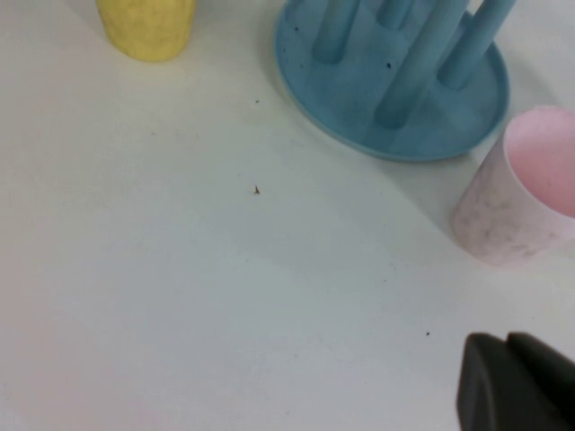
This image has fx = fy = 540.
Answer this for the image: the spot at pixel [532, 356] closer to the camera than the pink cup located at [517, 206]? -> Yep
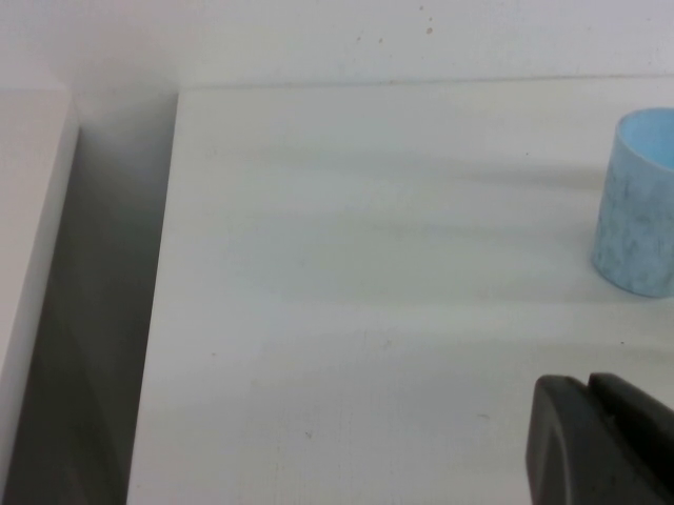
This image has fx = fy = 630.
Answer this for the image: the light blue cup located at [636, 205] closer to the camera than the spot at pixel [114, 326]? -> Yep
